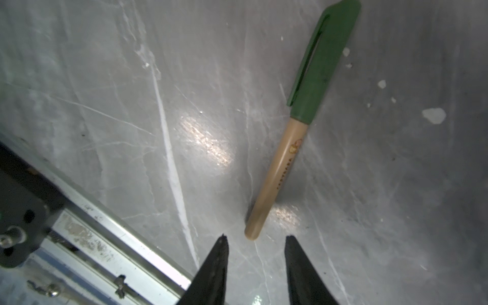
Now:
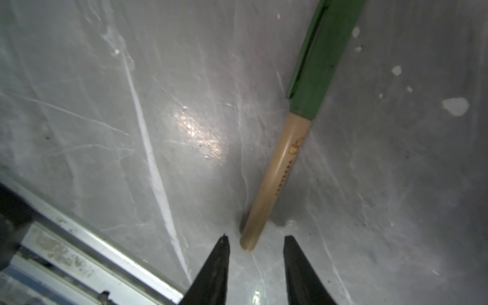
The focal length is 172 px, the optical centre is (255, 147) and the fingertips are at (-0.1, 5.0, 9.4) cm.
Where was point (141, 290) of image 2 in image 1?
[154, 275]
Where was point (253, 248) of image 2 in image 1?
[256, 238]
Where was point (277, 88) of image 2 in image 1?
[279, 97]
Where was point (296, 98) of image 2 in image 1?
[295, 106]
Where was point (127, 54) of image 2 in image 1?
[155, 67]
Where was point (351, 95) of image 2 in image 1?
[343, 104]
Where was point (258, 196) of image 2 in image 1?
[262, 190]
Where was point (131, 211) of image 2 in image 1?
[150, 201]
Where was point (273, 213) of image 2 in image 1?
[274, 206]
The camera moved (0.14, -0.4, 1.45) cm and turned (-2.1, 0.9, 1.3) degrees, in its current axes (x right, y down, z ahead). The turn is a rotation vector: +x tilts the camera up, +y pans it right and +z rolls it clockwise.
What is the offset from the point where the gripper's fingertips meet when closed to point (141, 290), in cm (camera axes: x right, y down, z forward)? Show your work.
In image 1: (154, 275)
Lens distortion: small
Corrected for the turn = (154, 275) rotated by (2.1, -0.9, -1.3) degrees = (156, 269)
Parallax in y = 269 - 290 = -21 px
Pixels from centre = 269 - 147 = 122 px
Depth = (focal length * move down - pixels from centre * move ahead) / parallax = (172 * (-0.4) - 122 * 1.45) / (-21) = (-68.8 - 176.9) / (-21) = -245.7 / (-21) = 11.7 cm
Right of the camera: about -7.8 cm
Down from the camera: about 9.2 cm
Offset = (right, down, depth) - fingertips = (-7.8, 9.2, 11.7) - (-0.1, 5.0, 9.4) = (-7.7, 4.2, 2.3) cm
Is that point where the fingertips would close? no
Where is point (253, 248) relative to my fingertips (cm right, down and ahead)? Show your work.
In image 1: (256, 238)
Lens distortion: small
Corrected for the turn = (256, 238) rotated by (2.1, -0.9, -1.3) degrees = (255, 230)
Parallax in y = 230 - 248 = -18 px
Pixels from centre = 230 - 147 = 83 px
Depth = (focal length * move down - pixels from centre * move ahead) / parallax = (172 * (-0.4) - 83 * 1.45) / (-18) = (-68.8 - 120.35) / (-18) = -189.15 / (-18) = 10.5 cm
Right of the camera: about -0.1 cm
Down from the camera: about 5.8 cm
Offset = (right, down, depth) - fingertips = (-0.1, 5.8, 10.5) - (-0.1, 5.0, 9.4) = (0.0, 0.8, 1.1) cm
Is that point where the fingertips would close? maybe
